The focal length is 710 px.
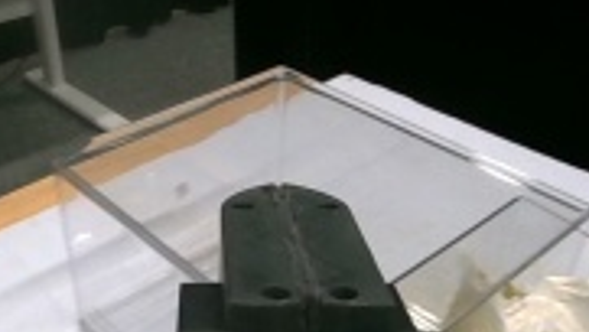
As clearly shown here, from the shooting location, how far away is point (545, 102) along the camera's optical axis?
1061mm

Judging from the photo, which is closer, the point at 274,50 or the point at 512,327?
the point at 512,327

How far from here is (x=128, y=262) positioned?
30.1 centimetres

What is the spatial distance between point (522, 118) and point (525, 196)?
2.691 ft

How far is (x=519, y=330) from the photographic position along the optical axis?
0.967 feet

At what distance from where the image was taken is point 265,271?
8.9 cm

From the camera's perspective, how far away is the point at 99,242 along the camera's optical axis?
317 millimetres

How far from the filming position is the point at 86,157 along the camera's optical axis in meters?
0.333

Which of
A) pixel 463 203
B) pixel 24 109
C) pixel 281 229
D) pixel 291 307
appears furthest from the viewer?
pixel 24 109

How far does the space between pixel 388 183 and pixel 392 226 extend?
0.086ft

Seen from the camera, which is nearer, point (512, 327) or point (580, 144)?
point (512, 327)

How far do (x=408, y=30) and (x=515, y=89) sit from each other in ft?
0.877

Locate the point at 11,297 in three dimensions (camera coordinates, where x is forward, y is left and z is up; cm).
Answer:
(39.6, 16.7, -7.7)

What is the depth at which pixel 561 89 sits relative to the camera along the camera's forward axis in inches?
40.77

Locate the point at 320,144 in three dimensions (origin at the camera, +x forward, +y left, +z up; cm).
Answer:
(41.5, -1.4, 1.2)

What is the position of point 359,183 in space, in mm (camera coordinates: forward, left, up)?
(404, -35, -10)

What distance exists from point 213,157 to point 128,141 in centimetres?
6.7

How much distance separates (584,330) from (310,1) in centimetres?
118.1

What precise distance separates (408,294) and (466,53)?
955 mm

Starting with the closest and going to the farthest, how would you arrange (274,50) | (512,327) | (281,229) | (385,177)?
(281,229) → (512,327) → (385,177) → (274,50)

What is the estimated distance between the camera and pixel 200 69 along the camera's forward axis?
7.269ft

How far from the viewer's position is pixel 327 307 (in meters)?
0.082

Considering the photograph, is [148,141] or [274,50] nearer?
[148,141]
